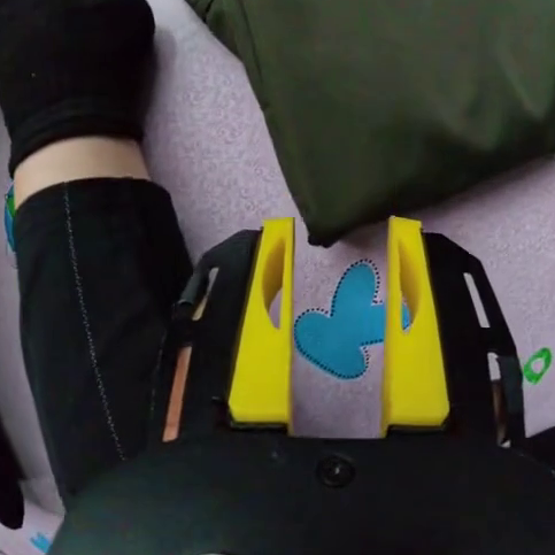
<question>is the spot at pixel (x=236, y=223) closer than 0.1 meters to the camera
(yes/no)</question>
<answer>No.</answer>
<question>closest to cam between the spot at pixel (x=356, y=331) and the spot at pixel (x=86, y=269)? Use a full sentence.</question>
<answer>Looking at the spot at pixel (x=356, y=331) and the spot at pixel (x=86, y=269), the camera sits closer to the spot at pixel (x=86, y=269).</answer>
<question>In terms of depth, which comes first from the camera: the spot at pixel (x=130, y=295) or the spot at pixel (x=361, y=271)? Use a full sentence.</question>
<answer>Between the spot at pixel (x=361, y=271) and the spot at pixel (x=130, y=295), the nearer to the camera turns out to be the spot at pixel (x=130, y=295).</answer>
<question>Which one is less deep in the scene, the spot at pixel (x=199, y=241) or the spot at pixel (x=243, y=31)? Use a full sentence.</question>
<answer>Of the spot at pixel (x=199, y=241) and the spot at pixel (x=243, y=31), nearest the camera position is the spot at pixel (x=243, y=31).</answer>
<question>If you measured straight from the spot at pixel (x=361, y=271) to the spot at pixel (x=243, y=31) with a ruler, what would you get? I need it in metres. Use a full sentence.</question>
<answer>The real-world distance between the spot at pixel (x=361, y=271) and the spot at pixel (x=243, y=31) is approximately 0.197 meters.</answer>
